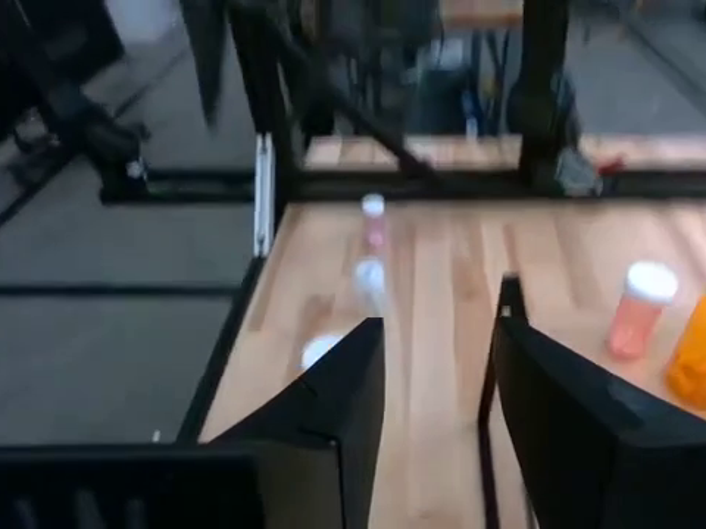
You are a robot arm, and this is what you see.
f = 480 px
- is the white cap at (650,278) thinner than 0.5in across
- no
